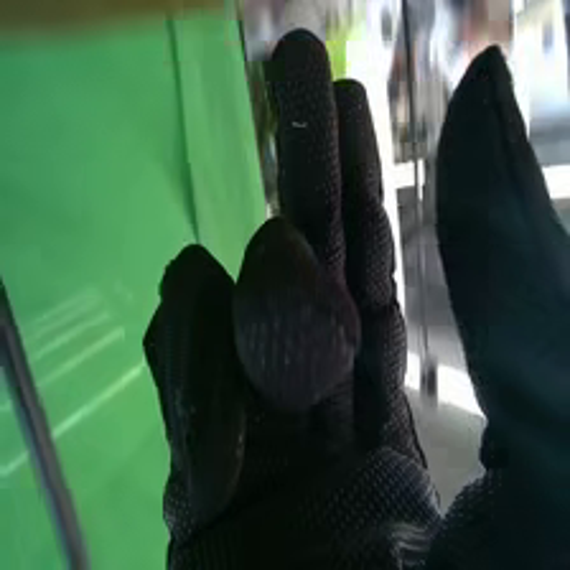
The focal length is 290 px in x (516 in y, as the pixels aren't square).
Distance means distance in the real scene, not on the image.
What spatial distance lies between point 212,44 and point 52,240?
693 millimetres

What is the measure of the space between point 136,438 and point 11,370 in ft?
2.915

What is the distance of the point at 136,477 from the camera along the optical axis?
1.072 m

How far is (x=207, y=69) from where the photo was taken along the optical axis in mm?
1157

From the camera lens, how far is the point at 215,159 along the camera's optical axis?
1189mm

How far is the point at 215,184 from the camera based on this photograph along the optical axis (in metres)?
1.197

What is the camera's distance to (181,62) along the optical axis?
1.122m

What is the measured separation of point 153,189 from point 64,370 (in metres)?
0.448

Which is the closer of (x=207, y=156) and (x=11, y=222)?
(x=11, y=222)

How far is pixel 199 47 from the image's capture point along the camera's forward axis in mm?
1145

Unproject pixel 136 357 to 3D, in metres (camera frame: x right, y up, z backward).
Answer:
(-0.563, -0.156, -1.061)

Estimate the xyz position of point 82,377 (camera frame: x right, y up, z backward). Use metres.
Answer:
(-0.693, -0.181, -0.962)

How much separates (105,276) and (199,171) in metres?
0.407

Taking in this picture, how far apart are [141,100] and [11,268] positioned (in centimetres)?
49.3

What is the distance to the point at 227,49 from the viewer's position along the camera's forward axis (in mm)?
1180

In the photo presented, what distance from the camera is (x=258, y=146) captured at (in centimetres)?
126.6

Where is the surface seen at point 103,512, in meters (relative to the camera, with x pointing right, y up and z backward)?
(-0.653, -0.458, -1.007)

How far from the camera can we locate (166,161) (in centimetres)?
110.2

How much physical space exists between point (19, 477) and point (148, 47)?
917 mm
